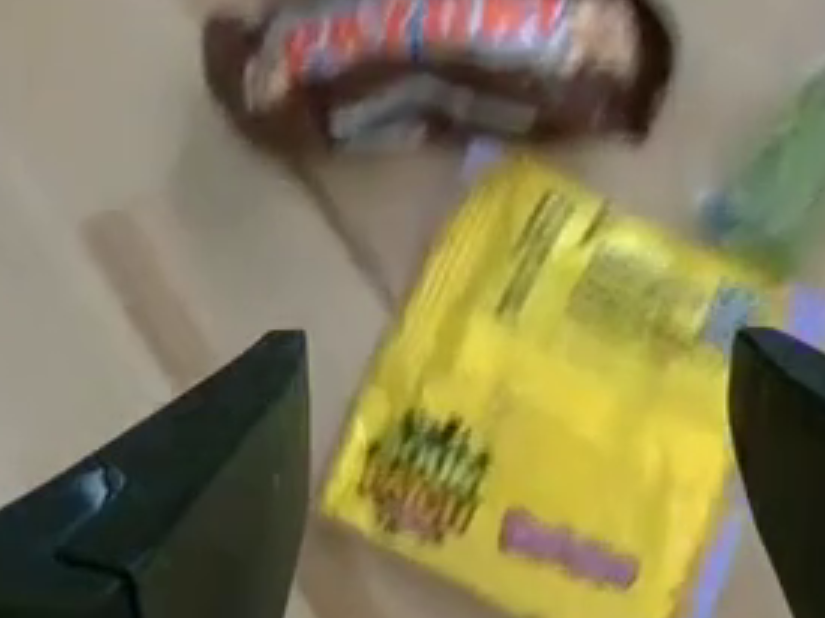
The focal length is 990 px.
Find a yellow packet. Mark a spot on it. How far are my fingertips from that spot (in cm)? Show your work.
Where the fingertips would meet: pixel (552, 383), depth ≈ 10.9 cm
Yellow packet: pixel (550, 418), depth ≈ 18.0 cm
Forward = object depth − fingertip depth = 18.0 − 10.9 = 7.1 cm
Right of the fingertips ≈ 0.6 cm
Down from the fingertips ≈ 1.8 cm
Straight-line distance = √(forward² + right² + down²) = √(7.1² + 0.6² + 1.8²) = 7.3 cm
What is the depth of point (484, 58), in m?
0.182
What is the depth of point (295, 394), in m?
0.090
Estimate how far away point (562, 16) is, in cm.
18.5
